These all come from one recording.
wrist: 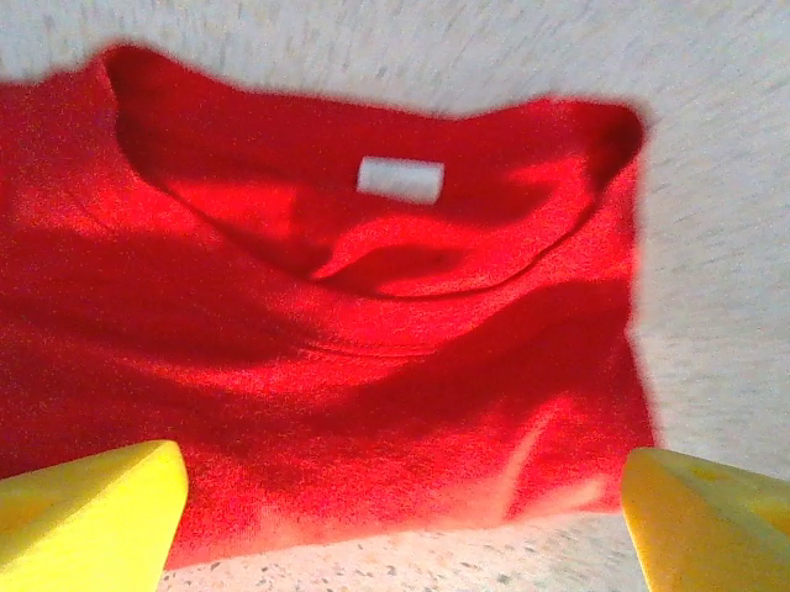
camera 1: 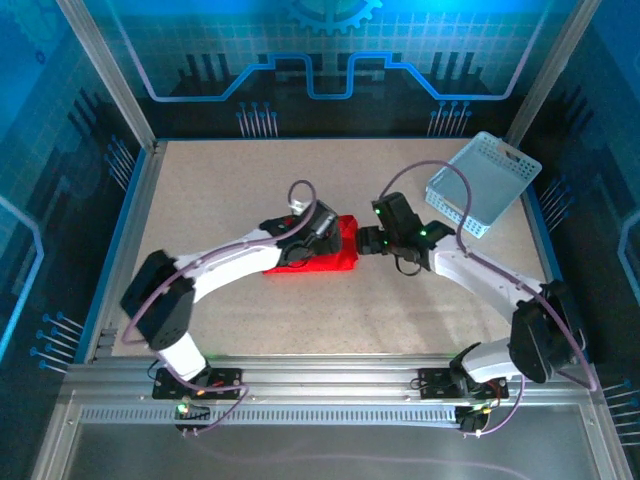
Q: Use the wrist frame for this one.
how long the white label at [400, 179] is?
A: 0.026 metres.
